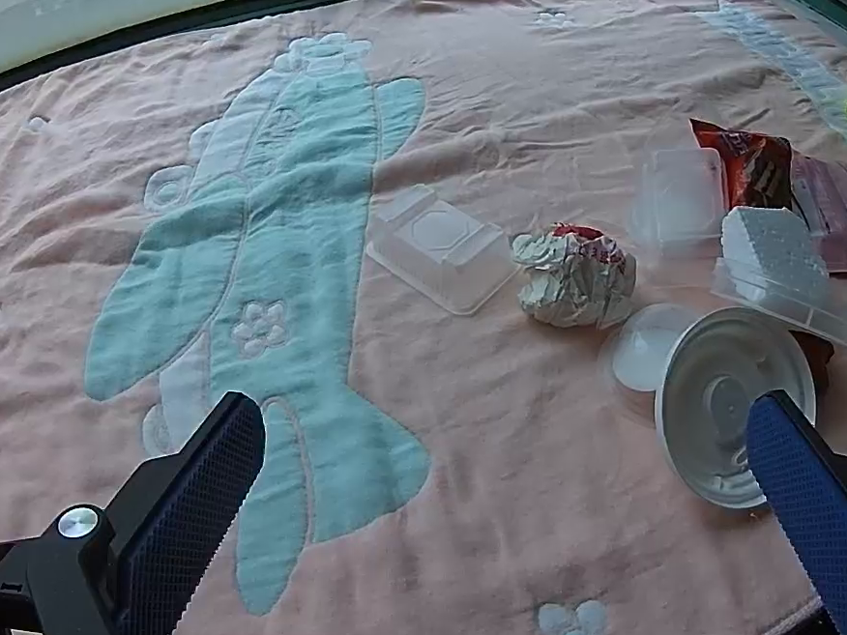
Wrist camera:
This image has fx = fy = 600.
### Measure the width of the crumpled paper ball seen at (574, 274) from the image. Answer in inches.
Looks like 2.4 in.

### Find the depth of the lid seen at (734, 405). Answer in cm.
About 26.2 cm.

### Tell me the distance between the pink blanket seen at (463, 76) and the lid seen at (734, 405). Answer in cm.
My estimate is 38.1 cm.

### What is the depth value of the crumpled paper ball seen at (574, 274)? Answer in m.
0.304 m from the camera.

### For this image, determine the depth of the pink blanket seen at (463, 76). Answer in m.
About 0.533 m.

